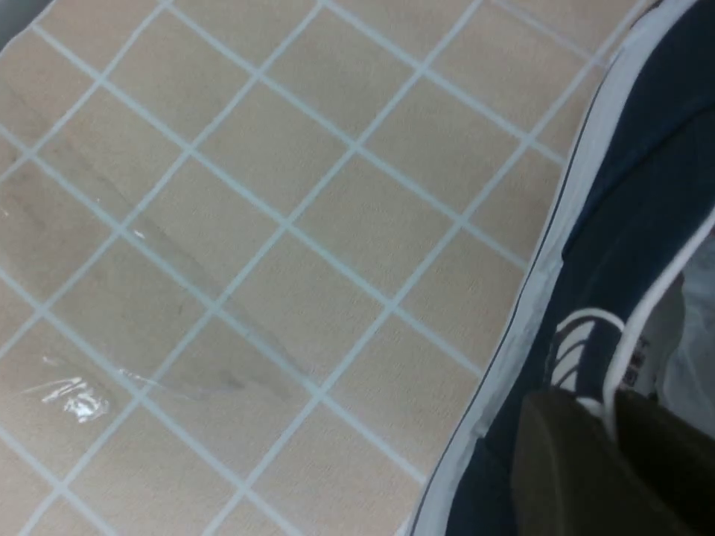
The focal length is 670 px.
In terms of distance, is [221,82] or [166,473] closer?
[166,473]

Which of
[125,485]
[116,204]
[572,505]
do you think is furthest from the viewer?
[116,204]

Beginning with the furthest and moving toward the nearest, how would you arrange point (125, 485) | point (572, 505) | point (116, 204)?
point (116, 204) → point (125, 485) → point (572, 505)

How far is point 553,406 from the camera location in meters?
0.108

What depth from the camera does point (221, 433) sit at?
226mm

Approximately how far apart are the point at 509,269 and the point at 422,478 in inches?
3.00

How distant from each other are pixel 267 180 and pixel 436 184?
62 mm

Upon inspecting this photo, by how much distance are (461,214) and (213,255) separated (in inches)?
3.54

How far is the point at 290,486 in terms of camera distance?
22.1cm

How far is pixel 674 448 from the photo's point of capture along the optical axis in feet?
0.317

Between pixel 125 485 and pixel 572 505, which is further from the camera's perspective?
pixel 125 485

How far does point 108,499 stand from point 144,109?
143 millimetres

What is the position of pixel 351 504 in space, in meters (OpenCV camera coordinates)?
(-0.002, 0.077, 0.219)

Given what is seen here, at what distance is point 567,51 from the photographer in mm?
254

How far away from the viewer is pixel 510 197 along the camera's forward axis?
242mm

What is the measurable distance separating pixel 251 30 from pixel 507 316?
0.146 m

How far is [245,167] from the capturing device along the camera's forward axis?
0.248 metres

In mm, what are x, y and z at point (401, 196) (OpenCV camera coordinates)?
(16, -26, 244)

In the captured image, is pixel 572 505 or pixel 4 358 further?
pixel 4 358

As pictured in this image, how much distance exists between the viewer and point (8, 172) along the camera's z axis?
251 mm

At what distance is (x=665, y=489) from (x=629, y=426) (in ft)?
0.043

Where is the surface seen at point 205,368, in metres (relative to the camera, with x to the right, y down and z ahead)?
(-0.053, 0.035, 0.231)

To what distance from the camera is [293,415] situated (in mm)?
227
